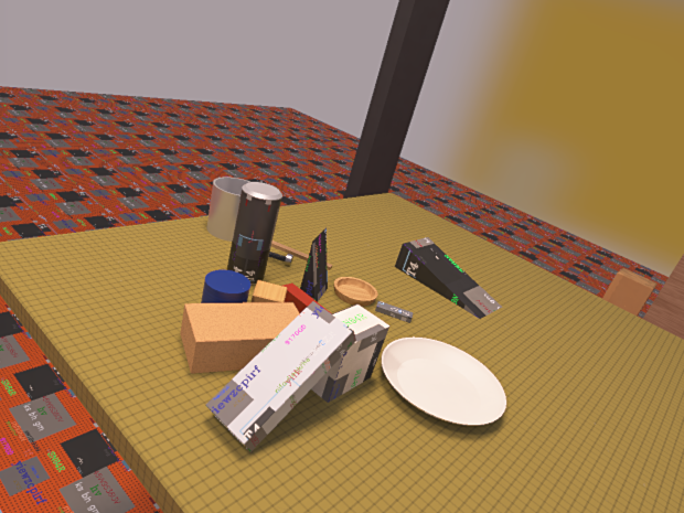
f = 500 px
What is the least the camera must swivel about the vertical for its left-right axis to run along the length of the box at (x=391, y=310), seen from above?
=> 13°.
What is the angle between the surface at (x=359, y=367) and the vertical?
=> 0°.
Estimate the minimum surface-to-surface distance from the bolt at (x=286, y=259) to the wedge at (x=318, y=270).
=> 45 mm.
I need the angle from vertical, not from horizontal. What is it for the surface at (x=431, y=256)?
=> 75°.
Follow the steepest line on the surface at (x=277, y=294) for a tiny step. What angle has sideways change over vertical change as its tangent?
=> 89°.
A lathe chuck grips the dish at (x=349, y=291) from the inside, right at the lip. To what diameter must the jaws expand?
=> 58 mm.
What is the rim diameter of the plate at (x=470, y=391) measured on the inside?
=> 146 mm.
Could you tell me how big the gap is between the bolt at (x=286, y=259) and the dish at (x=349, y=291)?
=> 75 mm.
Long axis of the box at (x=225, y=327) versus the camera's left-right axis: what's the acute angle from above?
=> 25°.
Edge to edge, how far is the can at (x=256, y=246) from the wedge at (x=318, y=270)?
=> 56 mm.
